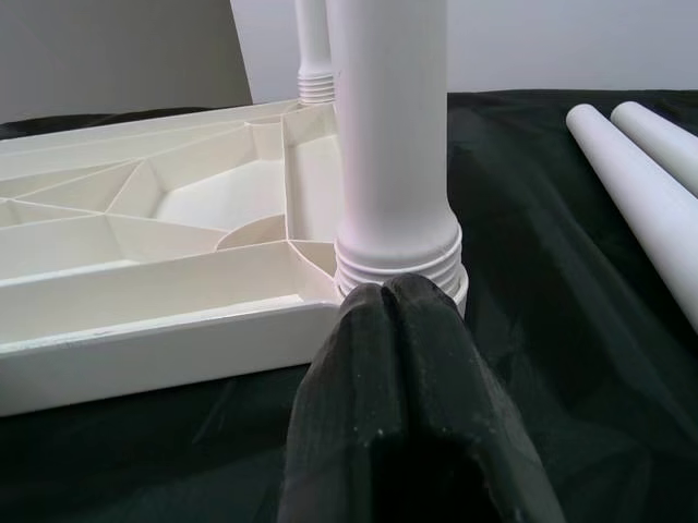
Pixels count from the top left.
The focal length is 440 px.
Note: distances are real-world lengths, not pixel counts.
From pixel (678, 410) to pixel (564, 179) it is 0.19m.
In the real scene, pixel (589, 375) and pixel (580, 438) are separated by 0.03m, point to point.
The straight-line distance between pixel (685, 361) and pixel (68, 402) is 0.22m.
